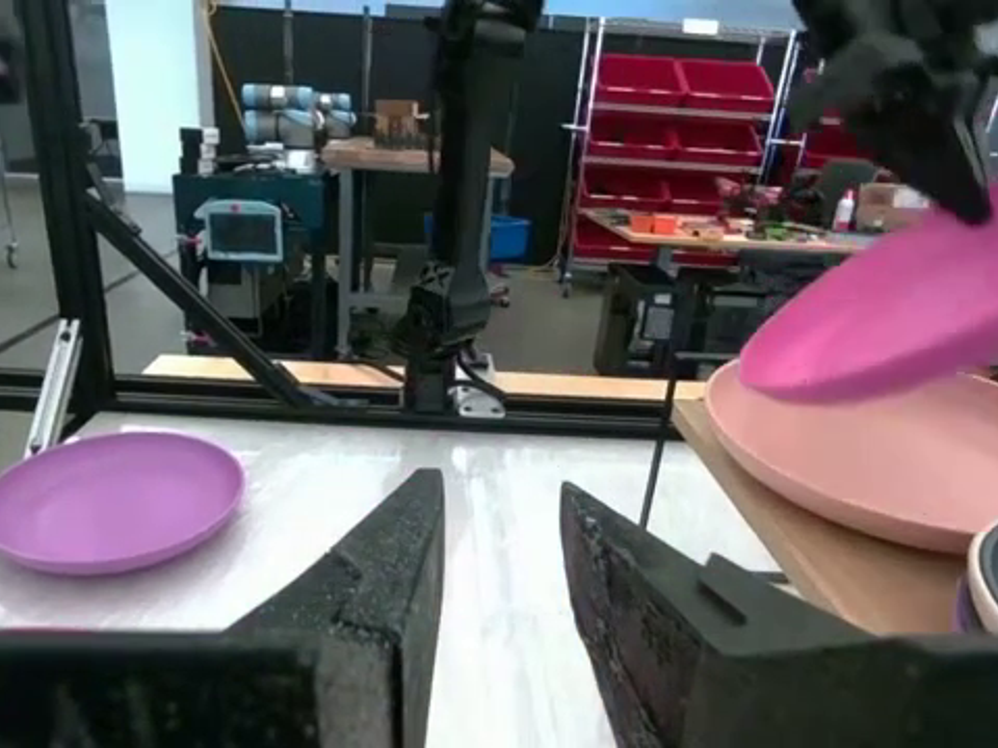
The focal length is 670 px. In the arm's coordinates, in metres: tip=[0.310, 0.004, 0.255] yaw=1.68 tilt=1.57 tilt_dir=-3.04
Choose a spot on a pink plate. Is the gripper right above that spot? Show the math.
Pink plate: at (930, 460)
Where the gripper would land: below the image
Error right in the image ≈ 0.286 m
Error up in the image ≈ 0.246 m
Image right, in the arm's axes = (cos(yaw), sin(yaw)) = (cos(1.68), sin(1.68)) = (-0.109, 0.994)
Image up, in the arm's axes = (-sin(yaw), cos(yaw)) = (-0.994, -0.109)
Move = error right · image right + error up · image up = 0.286 · (-0.109, 0.994) + 0.246 · (-0.994, -0.109) = (-0.276, 0.257) m
Target = tip + move = (0.310, 0.004) + (-0.276, 0.257) = (0.034, 0.261) m
Distance to move = √((-0.276)² + 0.257²) = 0.377 m
Lined up (within 0.02 m)? 0.377 ≥ 0.02, so no
